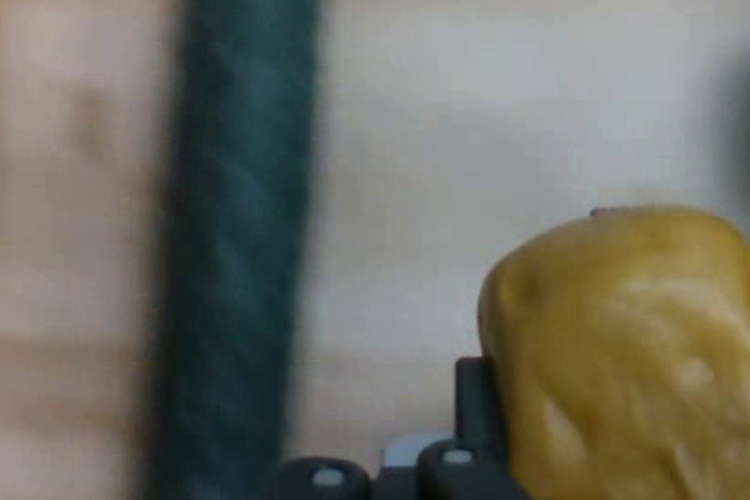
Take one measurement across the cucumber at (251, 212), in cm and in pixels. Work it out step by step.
Physical span: about 3.5 cm
Edges: (165, 206), (308, 217)
Apparent span = sqrt((308 - 165)^2 + (217 - 206)^2) = 143 px
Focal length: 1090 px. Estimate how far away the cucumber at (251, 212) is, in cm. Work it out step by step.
Distance = focal length * physical span / apparent span = 1090 * 3.5 / 143 = 26.7 cm
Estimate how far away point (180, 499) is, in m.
0.248
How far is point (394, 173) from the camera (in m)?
0.292
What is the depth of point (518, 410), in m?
0.153
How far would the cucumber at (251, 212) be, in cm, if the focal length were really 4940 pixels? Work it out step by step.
Distance = focal length * physical span / apparent span = 4940 * 3.5 / 143 = 120.9 cm
